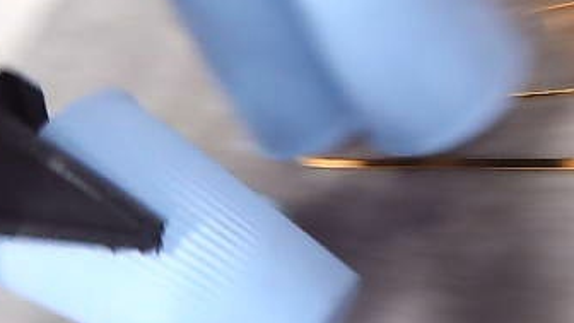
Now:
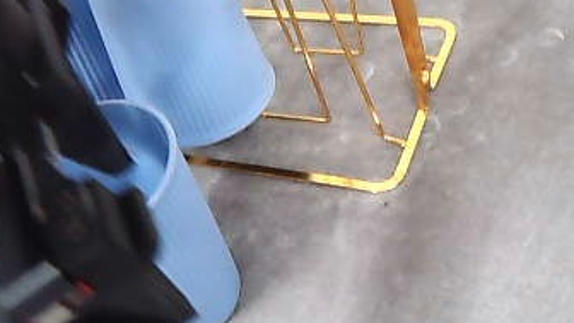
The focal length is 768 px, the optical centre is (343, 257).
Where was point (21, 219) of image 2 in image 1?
moved
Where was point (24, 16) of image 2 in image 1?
moved
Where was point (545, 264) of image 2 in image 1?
out of view
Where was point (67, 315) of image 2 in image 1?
moved
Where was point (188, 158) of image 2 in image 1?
[431, 160]
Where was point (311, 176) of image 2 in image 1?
out of view
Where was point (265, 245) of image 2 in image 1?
[532, 255]
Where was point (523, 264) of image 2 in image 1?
out of view
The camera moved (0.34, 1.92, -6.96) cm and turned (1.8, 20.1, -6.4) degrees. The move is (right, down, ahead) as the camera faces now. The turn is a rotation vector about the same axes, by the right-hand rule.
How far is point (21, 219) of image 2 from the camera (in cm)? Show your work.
Match in image 1: it moved, so can't triangulate
Depth ≈ 23.0 cm
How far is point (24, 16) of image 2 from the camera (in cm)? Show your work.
Match in image 1: it moved, so can't triangulate
Depth ≈ 23.8 cm
